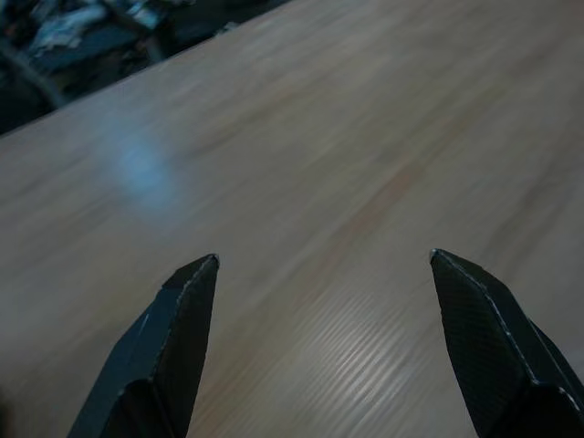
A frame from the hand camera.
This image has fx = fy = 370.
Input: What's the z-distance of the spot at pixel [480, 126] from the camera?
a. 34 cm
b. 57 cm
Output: a
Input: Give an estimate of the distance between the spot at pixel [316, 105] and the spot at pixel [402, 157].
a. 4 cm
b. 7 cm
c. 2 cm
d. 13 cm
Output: d
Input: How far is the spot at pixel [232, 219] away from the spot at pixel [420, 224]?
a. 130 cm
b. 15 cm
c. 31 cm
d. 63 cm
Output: b
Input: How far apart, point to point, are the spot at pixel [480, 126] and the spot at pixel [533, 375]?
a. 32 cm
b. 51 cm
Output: a
